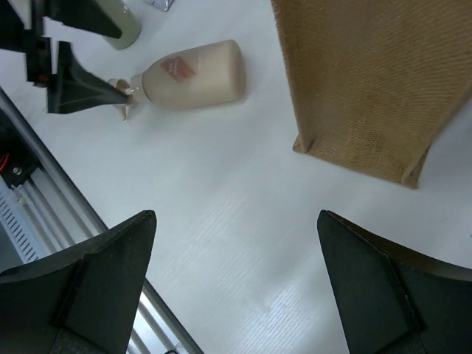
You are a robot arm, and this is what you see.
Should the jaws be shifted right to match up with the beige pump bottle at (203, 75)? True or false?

false

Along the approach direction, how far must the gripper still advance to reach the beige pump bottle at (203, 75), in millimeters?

263 millimeters forward.

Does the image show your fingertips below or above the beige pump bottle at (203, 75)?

Below.

